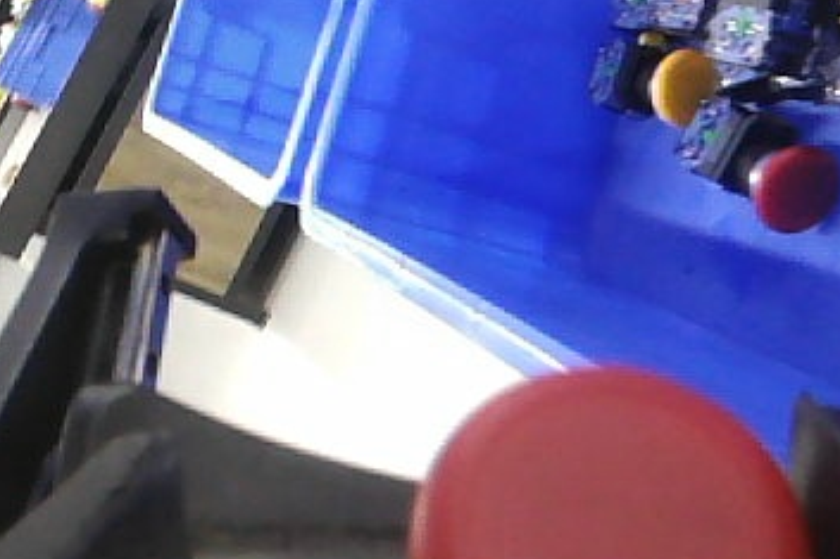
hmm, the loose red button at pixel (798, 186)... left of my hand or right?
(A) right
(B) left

(A)

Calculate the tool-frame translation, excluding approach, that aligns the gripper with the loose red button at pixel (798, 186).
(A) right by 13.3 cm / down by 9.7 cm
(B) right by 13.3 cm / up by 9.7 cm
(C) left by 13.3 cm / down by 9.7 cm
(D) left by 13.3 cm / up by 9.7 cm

(A)

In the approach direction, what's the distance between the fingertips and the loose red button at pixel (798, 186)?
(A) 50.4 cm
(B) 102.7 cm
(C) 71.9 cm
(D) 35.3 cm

(D)

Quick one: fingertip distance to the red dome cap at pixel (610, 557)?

1.4 cm

